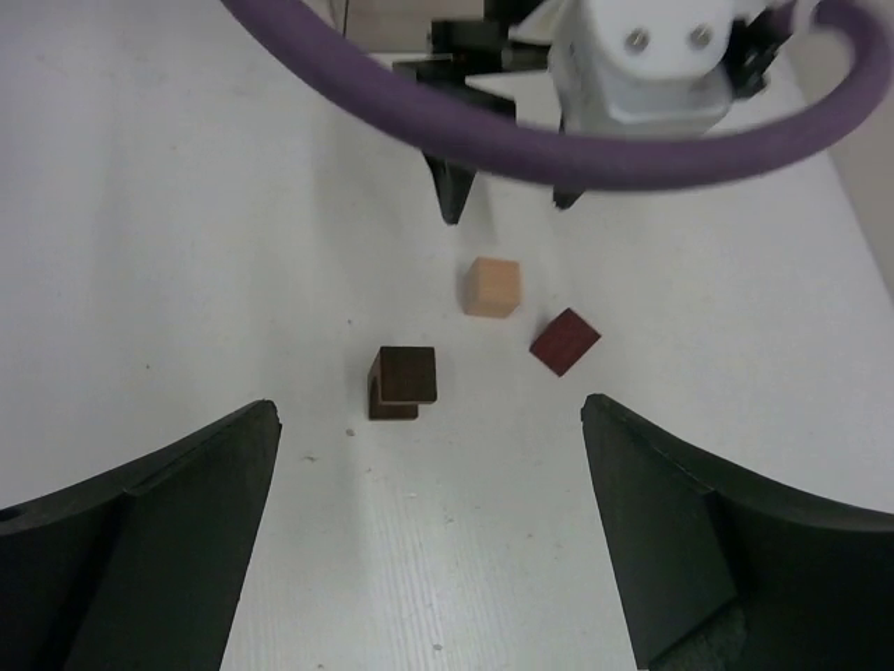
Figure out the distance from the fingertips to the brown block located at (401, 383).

Approx. 138 mm

